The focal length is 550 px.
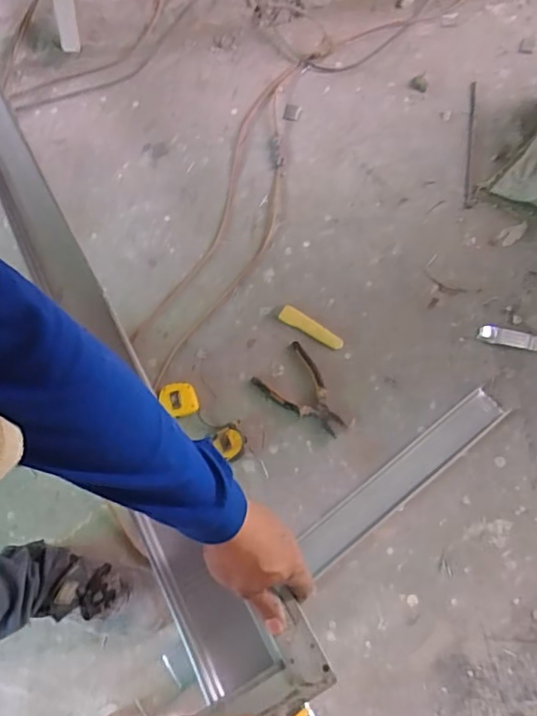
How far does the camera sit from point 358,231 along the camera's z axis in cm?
115.0

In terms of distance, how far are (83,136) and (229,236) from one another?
1.403 ft

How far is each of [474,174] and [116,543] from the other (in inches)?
40.56

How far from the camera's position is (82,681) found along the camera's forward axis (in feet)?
2.955

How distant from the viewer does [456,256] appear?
3.662ft

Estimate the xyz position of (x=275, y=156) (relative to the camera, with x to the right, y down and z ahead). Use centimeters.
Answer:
(1.5, -43.7, 119.9)

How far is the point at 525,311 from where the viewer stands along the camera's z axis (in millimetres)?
1078

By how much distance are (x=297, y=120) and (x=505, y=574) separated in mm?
1007

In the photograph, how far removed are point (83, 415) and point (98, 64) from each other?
1.248m

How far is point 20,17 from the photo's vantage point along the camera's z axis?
1267mm

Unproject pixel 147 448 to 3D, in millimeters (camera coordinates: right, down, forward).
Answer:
(-80, 60, 365)

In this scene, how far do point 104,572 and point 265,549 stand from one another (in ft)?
1.803

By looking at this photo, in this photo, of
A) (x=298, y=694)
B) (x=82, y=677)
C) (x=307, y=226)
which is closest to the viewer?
(x=298, y=694)

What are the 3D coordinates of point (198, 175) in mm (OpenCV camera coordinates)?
(-154, -403, 1219)

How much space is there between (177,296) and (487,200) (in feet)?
2.213

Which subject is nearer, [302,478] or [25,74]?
[302,478]

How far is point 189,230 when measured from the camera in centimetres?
116.2

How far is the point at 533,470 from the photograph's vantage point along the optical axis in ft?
3.203

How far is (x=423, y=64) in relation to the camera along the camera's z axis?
50.50 inches

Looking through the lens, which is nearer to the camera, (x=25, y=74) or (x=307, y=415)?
(x=307, y=415)

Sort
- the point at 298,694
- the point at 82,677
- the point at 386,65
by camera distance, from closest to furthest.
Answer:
1. the point at 298,694
2. the point at 82,677
3. the point at 386,65

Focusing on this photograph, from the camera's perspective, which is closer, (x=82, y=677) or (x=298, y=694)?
(x=298, y=694)

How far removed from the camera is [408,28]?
133.0 centimetres
